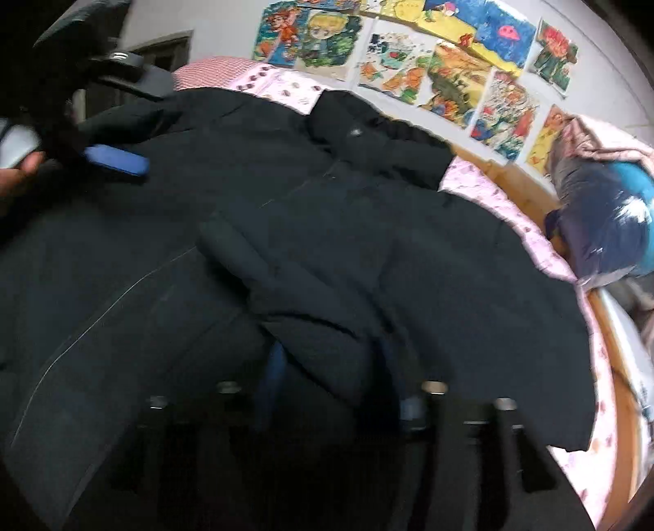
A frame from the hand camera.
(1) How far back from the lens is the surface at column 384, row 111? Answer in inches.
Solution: about 36.4 in
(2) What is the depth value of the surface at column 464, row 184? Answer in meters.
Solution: about 0.495 m
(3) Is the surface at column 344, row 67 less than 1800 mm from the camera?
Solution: yes
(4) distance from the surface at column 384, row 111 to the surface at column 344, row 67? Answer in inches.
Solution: about 10.8 in
